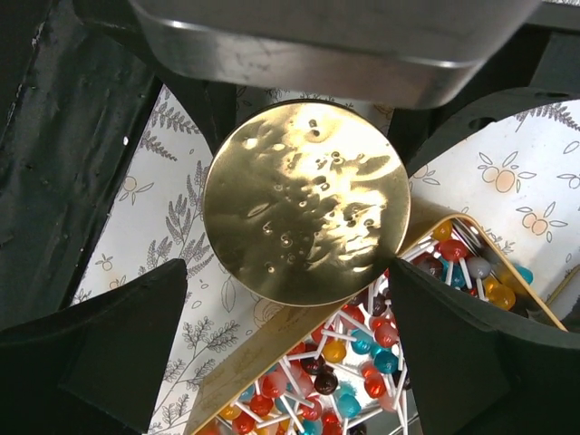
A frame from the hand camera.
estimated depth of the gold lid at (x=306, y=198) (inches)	5.4
